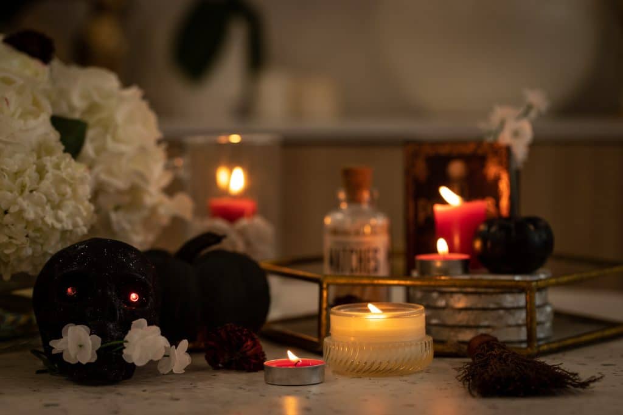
**Question:** How wide do my fingers need to spread to hold the glass bottle with cork? Give it in mm. Number only.
**Answer:** 50

**Question:** Need the glass bottle with cork's length. Give it in mm. Number only.
**Answer:** 104

**Question:** How long do you think the ribbed glass candle holder at <378, 357> is? Give it in mm. Number only.
**Answer:** 68

**Question:** Determine the physical width of the black pumpkin at <208, 288>. Give it in mm. Number only.
**Answer:** 77

**Question:** Could you tell me whether the black glitter skull would fit into a gap 100 mm wide?
**Answer:** Yep.

